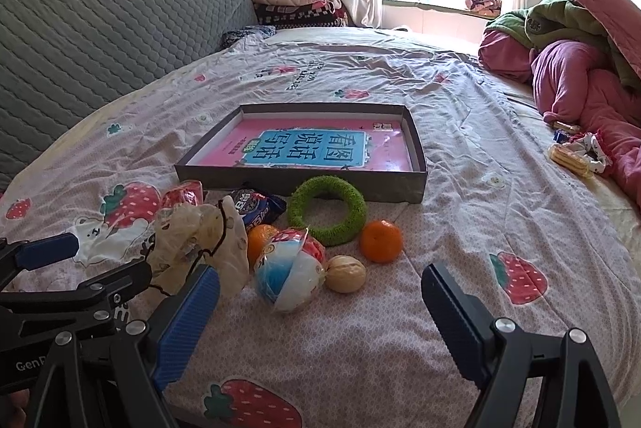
**Question:** Is a leftward move in the image the correct choice for getting from the orange @ (x=380, y=242) to the dark snack packet @ (x=259, y=208)?
A. no B. yes
**Answer:** B

**Question:** If someone at the camera is told to take the rightmost of the two, which do they pick, the dark snack packet @ (x=259, y=208) or the orange @ (x=380, y=242)?
A. the orange B. the dark snack packet
**Answer:** A

